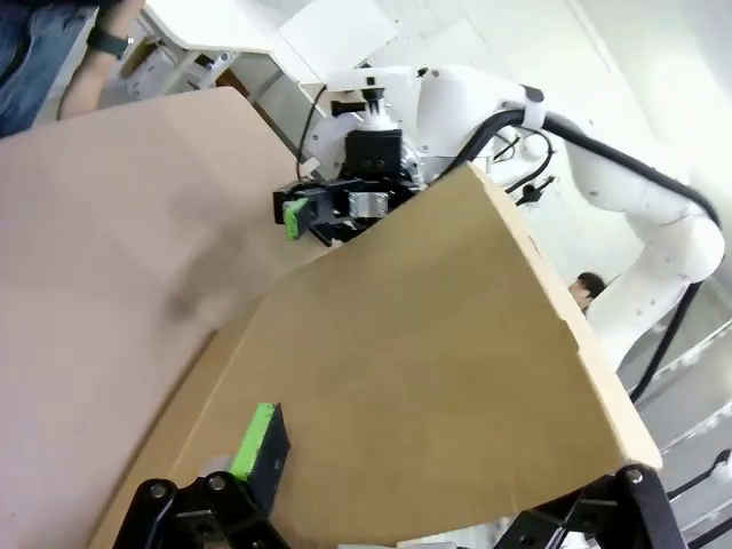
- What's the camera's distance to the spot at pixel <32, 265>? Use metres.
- about 0.230 m
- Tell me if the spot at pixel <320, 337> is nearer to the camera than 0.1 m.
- no
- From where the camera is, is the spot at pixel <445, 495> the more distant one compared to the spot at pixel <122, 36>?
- no
